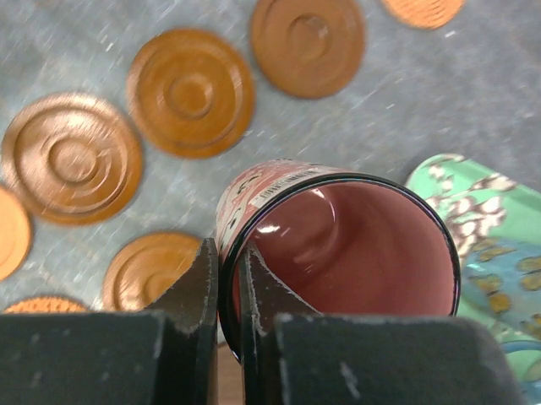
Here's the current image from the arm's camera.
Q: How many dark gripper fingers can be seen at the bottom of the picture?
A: There are two gripper fingers.
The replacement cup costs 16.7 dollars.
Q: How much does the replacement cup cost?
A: 16.7 dollars
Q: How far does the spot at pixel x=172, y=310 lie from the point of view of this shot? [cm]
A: 7.5 cm
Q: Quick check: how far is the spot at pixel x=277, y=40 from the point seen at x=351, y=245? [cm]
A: 21.6 cm
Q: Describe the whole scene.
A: A gripper is at a cup with a reddish inside and a dark rim, above a grey surface. Several round brown and orange discs are spread over the surface. At the right is a green item with a patterned blue item over part of it.
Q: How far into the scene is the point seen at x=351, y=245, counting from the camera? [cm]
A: 18.6 cm
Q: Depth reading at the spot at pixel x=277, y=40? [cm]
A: 32.3 cm
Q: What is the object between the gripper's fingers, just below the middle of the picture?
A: It is a cup with a pinkish-red inside and a dark rim.
